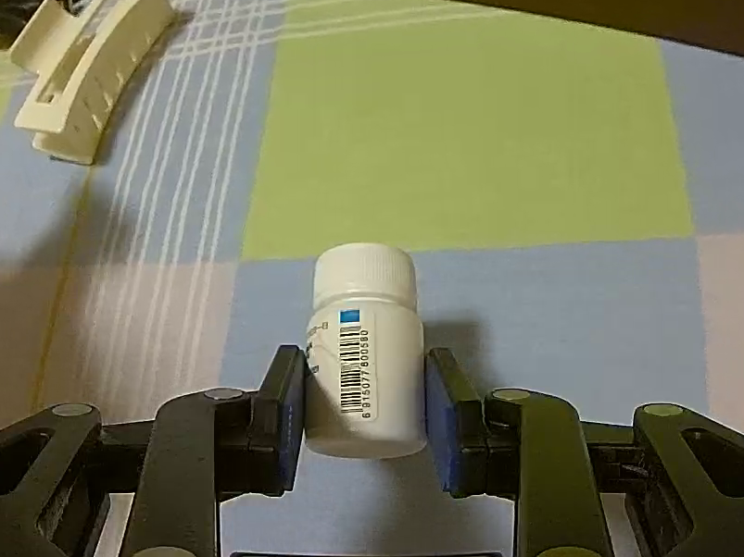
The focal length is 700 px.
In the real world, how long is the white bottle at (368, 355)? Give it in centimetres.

Roughly 4 centimetres at its longest.

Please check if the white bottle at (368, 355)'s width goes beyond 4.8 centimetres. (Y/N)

N

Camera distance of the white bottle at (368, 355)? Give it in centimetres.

13 centimetres.

